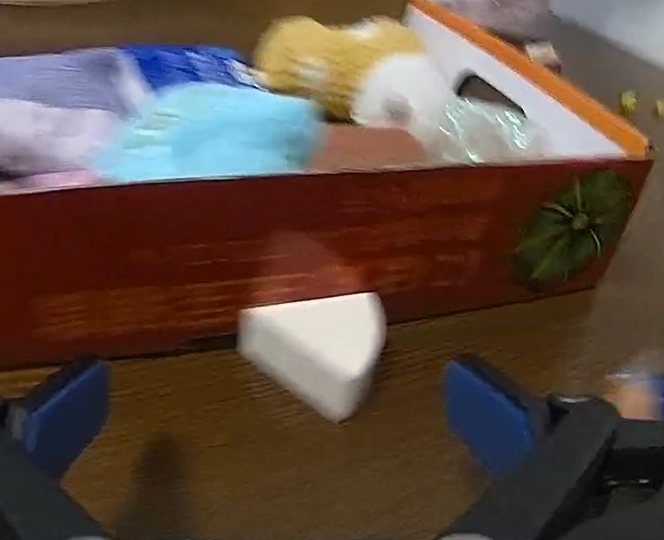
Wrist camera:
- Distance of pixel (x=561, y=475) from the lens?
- 8.0 cm
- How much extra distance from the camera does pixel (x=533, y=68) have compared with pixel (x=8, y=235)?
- 15.1 cm
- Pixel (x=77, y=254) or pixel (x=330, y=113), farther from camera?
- pixel (x=330, y=113)
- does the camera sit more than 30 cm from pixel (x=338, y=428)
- nope
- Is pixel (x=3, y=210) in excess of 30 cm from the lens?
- nope
